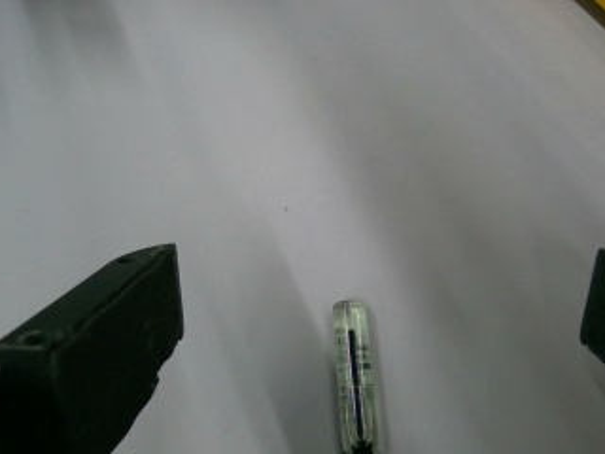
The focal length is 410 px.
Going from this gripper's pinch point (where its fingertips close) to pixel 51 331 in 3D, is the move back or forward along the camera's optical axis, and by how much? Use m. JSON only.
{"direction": "back", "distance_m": 0.052}

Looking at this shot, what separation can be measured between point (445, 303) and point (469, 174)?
50mm

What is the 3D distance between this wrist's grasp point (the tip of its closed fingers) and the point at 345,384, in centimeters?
4.1

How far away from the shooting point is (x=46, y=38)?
204mm

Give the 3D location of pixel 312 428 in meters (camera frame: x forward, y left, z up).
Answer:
(0.121, -0.003, -0.059)

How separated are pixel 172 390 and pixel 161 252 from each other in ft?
0.219

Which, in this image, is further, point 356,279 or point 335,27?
point 335,27

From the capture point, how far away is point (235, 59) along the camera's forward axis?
0.609 ft

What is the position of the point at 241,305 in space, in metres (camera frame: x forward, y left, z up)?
(0.139, 0.020, -0.026)

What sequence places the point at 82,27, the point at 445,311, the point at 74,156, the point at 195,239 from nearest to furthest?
1. the point at 445,311
2. the point at 195,239
3. the point at 74,156
4. the point at 82,27

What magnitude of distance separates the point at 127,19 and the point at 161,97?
5.5 cm

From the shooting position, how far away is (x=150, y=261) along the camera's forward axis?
3.17 inches

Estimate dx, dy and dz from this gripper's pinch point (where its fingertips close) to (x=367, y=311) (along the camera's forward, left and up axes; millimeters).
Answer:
(22, -2, -21)

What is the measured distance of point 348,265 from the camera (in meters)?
0.140

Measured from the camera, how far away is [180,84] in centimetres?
18.3

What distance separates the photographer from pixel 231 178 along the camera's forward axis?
0.526 feet

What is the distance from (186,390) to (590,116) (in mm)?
179

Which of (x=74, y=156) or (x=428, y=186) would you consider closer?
(x=428, y=186)

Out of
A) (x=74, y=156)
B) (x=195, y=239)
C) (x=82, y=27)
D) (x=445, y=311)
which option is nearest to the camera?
(x=445, y=311)

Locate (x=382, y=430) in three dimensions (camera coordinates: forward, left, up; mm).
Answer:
(118, -24, -60)

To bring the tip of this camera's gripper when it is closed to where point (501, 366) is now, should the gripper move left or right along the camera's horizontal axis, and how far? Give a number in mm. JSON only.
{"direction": "right", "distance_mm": 42}

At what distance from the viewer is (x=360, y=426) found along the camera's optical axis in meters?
0.114

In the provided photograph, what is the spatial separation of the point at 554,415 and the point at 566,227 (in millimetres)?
62

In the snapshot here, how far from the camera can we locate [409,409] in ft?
0.392

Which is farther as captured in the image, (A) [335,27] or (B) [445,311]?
(A) [335,27]

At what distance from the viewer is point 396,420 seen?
11.9 centimetres

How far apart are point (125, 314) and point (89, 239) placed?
9.9 centimetres
